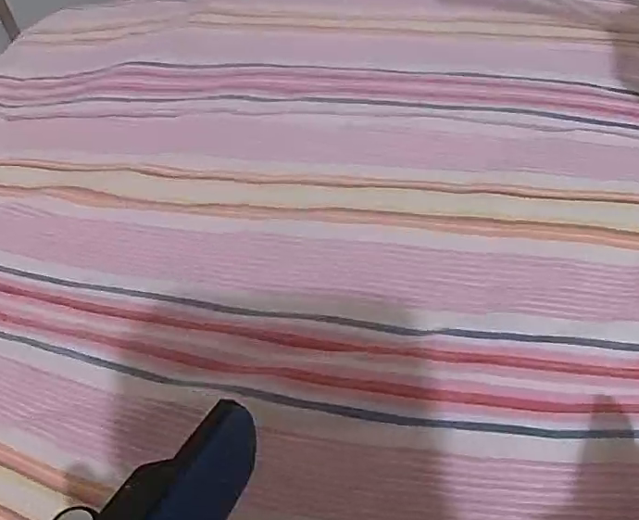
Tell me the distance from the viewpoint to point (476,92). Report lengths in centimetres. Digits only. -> 24.7
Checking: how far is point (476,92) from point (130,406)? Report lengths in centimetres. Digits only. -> 19.5
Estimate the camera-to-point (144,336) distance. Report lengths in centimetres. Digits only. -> 18.9
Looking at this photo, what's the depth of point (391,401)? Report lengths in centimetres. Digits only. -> 15.8
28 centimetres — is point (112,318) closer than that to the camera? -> Yes.
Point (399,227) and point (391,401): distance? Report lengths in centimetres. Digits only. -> 6.7
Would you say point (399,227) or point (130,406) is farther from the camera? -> point (399,227)
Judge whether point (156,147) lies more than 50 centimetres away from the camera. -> No.
